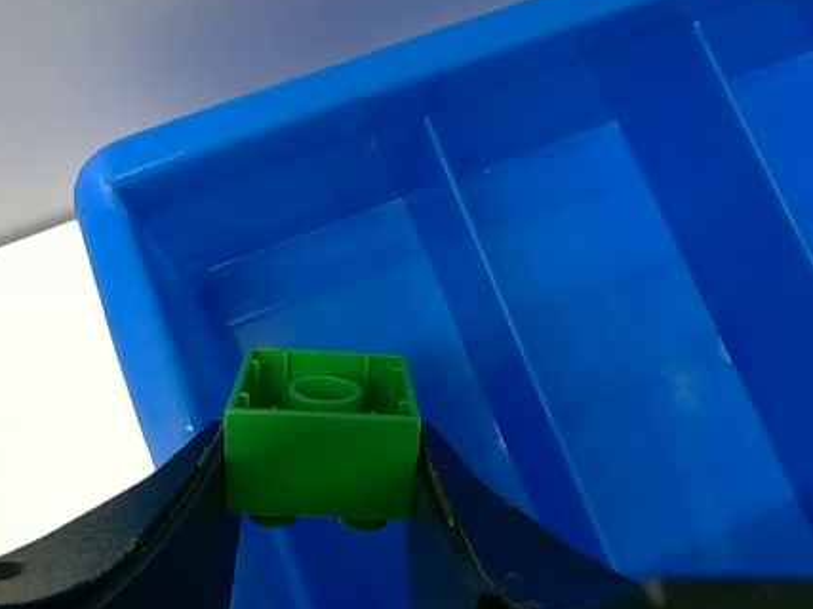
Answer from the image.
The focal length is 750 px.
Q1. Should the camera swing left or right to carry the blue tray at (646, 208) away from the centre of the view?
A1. left

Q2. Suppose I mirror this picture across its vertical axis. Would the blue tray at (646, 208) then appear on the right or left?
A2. left

